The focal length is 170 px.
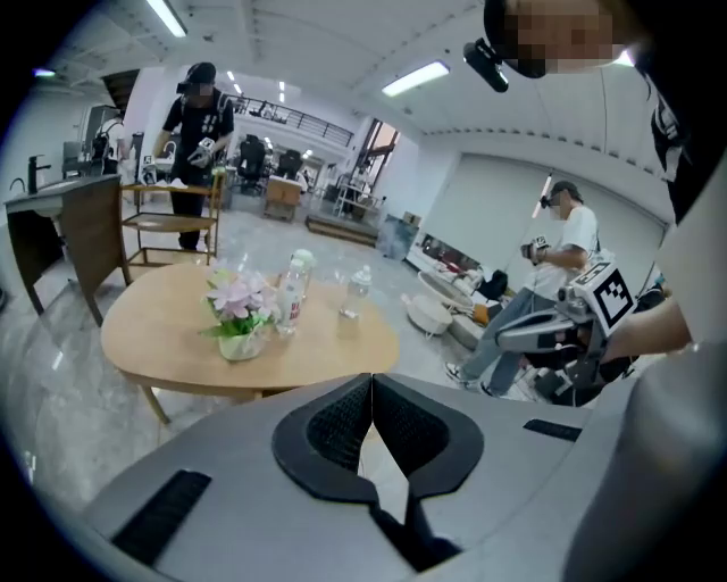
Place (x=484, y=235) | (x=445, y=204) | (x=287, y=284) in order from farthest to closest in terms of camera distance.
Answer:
1. (x=445, y=204)
2. (x=484, y=235)
3. (x=287, y=284)

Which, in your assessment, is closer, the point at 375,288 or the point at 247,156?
the point at 375,288

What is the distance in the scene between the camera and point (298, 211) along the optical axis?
3.197 meters

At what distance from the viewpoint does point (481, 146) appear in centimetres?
205.5

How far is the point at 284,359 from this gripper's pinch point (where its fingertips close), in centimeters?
37.9

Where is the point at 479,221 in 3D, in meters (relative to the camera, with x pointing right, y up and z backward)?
(1.820, 1.115, -2.404)

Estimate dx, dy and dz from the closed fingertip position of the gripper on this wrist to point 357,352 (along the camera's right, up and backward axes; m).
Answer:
(-0.040, -0.141, -0.399)

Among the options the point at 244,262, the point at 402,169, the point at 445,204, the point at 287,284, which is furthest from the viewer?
the point at 402,169

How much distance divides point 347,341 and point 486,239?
9.229ft

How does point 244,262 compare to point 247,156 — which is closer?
point 244,262

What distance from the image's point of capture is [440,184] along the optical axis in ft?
9.220

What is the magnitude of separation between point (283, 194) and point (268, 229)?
0.734 m

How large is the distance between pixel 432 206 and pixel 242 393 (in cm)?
357.6

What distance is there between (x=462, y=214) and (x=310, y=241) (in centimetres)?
258.0

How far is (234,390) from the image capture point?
288 millimetres

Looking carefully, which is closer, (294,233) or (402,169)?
(294,233)

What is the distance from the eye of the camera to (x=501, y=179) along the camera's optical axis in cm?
202.4

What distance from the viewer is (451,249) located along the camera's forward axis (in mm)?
2858

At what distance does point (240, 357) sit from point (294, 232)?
2682 mm

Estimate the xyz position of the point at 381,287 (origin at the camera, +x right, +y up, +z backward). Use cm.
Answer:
(16.0, 3.2, -205.7)

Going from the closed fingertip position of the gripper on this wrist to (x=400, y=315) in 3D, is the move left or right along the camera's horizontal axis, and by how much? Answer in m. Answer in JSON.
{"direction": "right", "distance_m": 0.314}

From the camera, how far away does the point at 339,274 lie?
192.0 centimetres

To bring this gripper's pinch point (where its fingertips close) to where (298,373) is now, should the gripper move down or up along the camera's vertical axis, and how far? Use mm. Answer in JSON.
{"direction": "down", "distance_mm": 151}

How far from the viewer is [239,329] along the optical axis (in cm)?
31.6

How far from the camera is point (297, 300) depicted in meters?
0.408

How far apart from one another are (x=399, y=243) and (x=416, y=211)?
0.811 metres

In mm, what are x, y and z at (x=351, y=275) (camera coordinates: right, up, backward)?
(-192, 166, -2023)
